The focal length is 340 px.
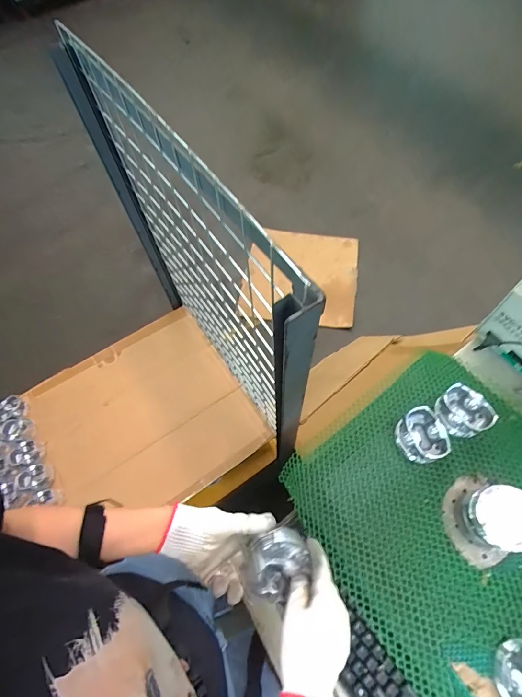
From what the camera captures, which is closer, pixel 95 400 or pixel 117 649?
pixel 117 649

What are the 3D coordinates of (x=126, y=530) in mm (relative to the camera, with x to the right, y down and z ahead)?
(-162, 219, 408)

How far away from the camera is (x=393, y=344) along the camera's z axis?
1232 mm

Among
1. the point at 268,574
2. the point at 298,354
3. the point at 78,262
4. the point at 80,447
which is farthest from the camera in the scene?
the point at 78,262

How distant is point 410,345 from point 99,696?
46.81 inches

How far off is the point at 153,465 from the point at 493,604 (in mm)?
808

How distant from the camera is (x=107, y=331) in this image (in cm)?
202.6

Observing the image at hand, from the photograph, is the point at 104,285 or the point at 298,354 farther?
the point at 104,285

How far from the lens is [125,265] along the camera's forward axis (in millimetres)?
1770

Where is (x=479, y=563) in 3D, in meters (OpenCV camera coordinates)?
(0.323, 0.318, 0.503)

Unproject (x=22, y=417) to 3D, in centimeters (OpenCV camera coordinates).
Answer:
(-71.5, 20.7, 101.8)

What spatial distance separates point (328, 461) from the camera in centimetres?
58.2

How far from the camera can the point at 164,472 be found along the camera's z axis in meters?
0.961

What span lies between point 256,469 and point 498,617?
63.2 centimetres

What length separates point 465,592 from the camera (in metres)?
0.485

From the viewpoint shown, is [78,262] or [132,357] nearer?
[132,357]

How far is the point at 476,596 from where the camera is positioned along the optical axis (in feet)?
1.582

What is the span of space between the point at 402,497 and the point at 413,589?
12.2 cm

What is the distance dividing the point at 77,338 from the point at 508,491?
216.2cm

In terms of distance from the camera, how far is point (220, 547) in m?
0.441

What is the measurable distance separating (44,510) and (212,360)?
766mm

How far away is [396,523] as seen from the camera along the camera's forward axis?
0.532m

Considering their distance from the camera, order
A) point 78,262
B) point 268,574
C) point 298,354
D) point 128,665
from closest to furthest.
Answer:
point 128,665
point 298,354
point 268,574
point 78,262
